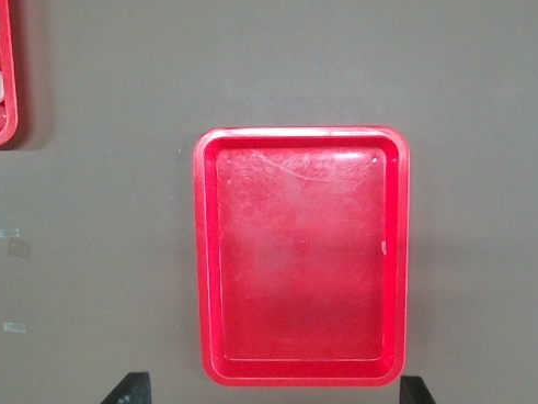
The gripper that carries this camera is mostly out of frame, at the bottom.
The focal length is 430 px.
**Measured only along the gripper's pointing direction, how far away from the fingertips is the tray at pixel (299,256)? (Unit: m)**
0.397

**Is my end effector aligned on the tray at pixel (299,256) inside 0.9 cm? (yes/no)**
no

